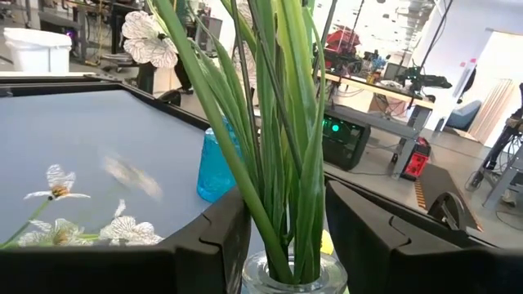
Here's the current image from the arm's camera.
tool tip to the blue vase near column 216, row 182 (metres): 0.238
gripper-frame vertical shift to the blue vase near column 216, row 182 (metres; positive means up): -0.103
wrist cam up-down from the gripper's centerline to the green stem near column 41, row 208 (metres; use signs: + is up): -0.096
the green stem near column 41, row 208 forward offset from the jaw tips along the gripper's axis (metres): 0.131
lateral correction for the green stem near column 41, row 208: left
